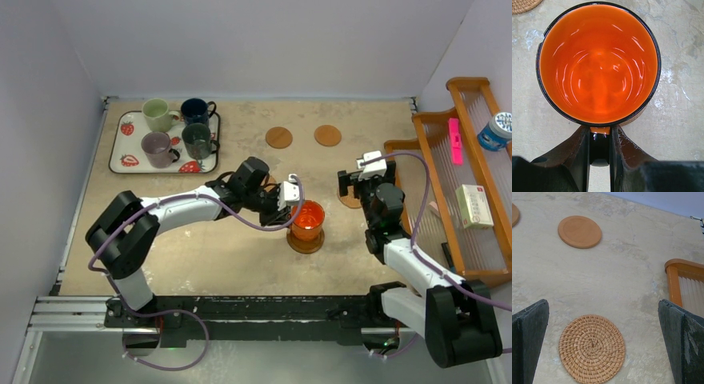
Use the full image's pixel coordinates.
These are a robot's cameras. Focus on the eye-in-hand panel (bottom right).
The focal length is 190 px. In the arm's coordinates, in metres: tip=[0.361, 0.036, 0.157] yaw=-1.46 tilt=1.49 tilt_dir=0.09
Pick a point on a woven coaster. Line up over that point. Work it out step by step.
Woven coaster: at (592, 347)
Going straight down, the gripper lands at: (582, 349)
Gap right in the image: about 0.015 m
Gap up in the image: about 0.004 m
Image right, in the arm's axes = (cos(yaw), sin(yaw)) = (cos(-1.46), sin(-1.46)) = (0.111, -0.994)
Image up, in the arm's axes = (-sin(yaw), cos(yaw)) = (0.994, 0.111)
Move = gap right * image right + gap up * image up = 0.015 * (0.111, -0.994) + 0.004 * (0.994, 0.111) = (0.006, -0.014) m
Target = tip + move = (0.361, 0.036) + (0.006, -0.014) = (0.367, 0.022) m
Distance to move = sqrt(0.006^2 + (-0.014)^2) = 0.015 m
Already lined up (within 0.02 m)? 0.015 < 0.02, so yes
